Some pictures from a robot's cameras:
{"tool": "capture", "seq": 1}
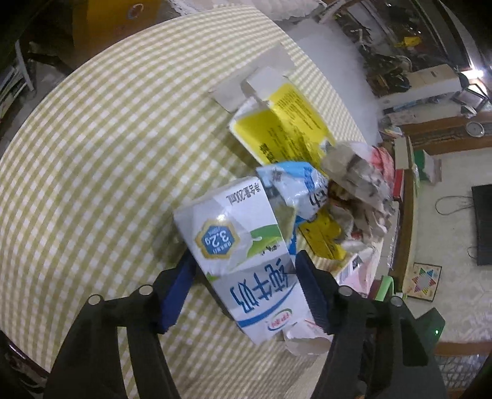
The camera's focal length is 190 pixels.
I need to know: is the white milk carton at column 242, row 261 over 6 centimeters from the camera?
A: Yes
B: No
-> A: Yes
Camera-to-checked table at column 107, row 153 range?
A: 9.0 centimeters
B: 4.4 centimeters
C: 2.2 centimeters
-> A: 9.0 centimeters
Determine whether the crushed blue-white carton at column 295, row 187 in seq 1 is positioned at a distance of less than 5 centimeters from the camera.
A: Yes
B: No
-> B: No
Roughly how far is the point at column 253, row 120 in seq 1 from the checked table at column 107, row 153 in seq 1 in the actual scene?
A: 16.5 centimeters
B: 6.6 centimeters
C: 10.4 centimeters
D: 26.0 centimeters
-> C: 10.4 centimeters
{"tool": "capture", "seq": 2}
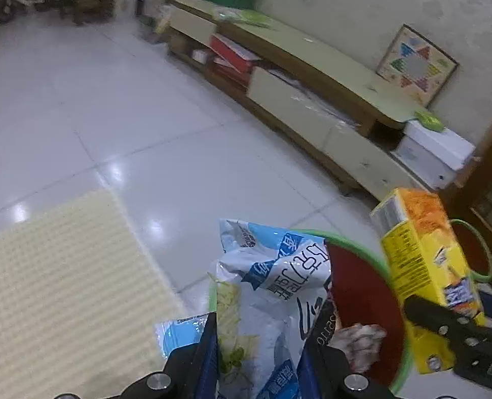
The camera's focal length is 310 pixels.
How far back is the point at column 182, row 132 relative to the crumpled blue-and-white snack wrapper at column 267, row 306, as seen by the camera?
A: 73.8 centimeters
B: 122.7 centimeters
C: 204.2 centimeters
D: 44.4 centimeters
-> B: 122.7 centimeters
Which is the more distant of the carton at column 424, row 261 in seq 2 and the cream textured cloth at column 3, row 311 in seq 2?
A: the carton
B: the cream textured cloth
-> B: the cream textured cloth
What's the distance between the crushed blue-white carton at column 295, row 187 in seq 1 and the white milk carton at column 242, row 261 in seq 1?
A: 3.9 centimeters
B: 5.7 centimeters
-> B: 5.7 centimeters
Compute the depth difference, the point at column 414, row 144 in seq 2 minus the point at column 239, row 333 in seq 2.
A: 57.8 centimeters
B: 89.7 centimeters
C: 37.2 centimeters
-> B: 89.7 centimeters
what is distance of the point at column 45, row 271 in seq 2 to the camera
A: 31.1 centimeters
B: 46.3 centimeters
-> A: 31.1 centimeters
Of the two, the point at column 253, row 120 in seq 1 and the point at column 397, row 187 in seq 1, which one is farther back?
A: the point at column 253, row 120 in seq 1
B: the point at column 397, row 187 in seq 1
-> B: the point at column 397, row 187 in seq 1
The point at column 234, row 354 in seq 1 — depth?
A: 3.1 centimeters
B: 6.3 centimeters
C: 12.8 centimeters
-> C: 12.8 centimeters
